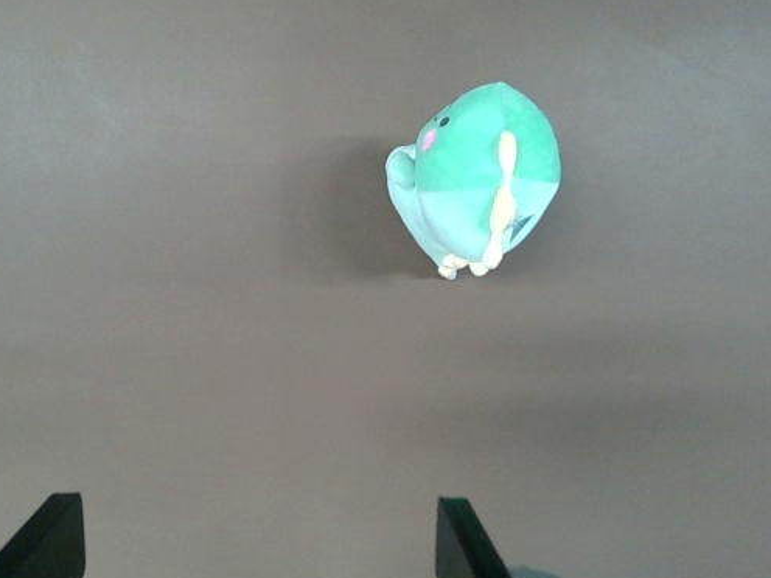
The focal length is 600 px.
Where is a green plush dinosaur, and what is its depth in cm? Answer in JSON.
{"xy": [481, 179], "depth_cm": 41.7}
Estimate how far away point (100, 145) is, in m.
0.594
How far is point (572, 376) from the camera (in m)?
0.614
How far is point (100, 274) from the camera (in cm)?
61.4
